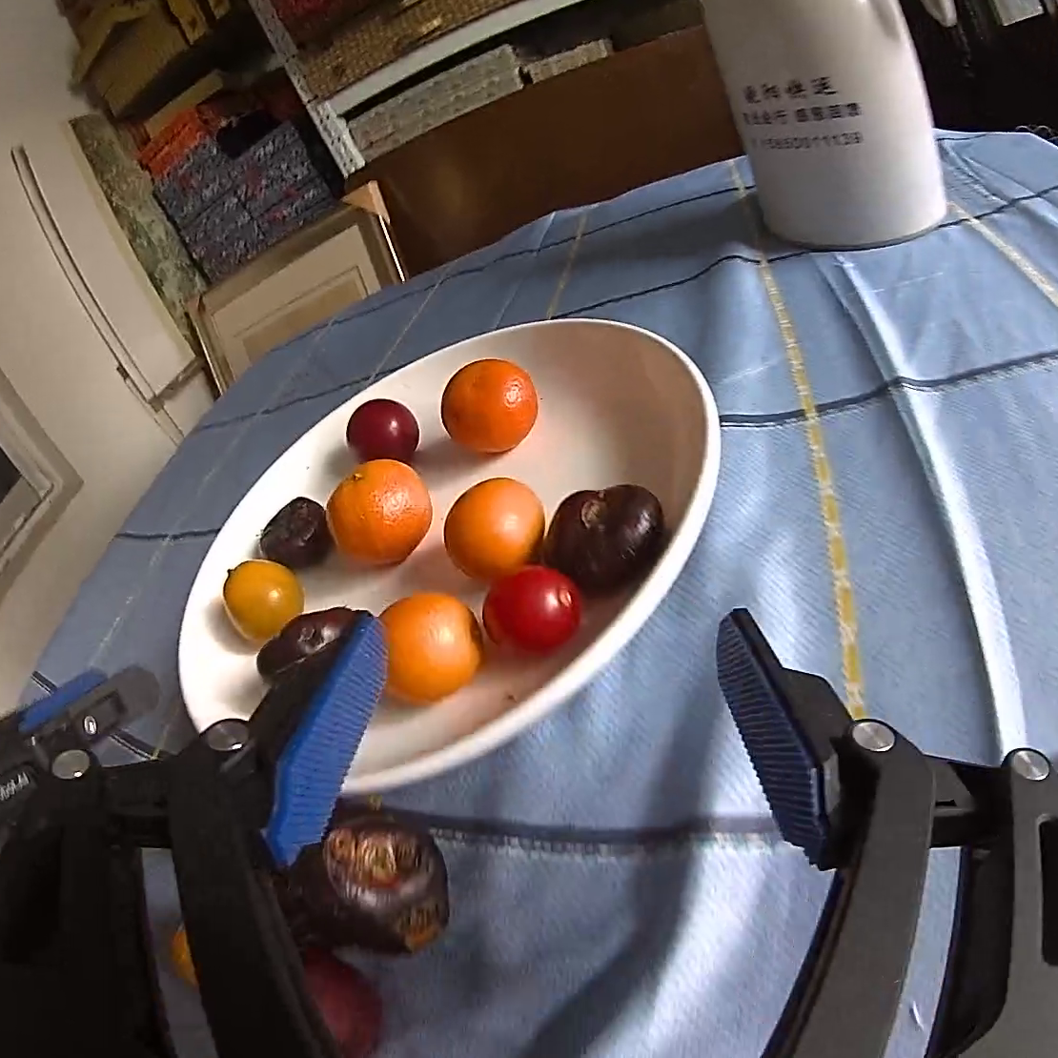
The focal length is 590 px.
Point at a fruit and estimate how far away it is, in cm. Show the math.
Location: (493, 530)
Edges: (448, 554), (541, 502)
Apparent span = √((541 − 448)² + (554 − 502)²) = 107 px
True span ≈ 3.8 cm
Distance = focal length × true span ÷ apparent span = 590 × 3.8 ÷ 107 = 21.0 cm
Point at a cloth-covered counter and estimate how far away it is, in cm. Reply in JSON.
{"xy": [1027, 486], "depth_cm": 15.6}
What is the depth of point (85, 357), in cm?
107.7
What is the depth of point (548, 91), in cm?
98.1
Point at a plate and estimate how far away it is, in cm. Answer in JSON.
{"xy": [673, 382], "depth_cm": 23.4}
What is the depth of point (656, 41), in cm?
88.6
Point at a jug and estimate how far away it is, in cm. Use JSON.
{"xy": [825, 68], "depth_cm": 25.4}
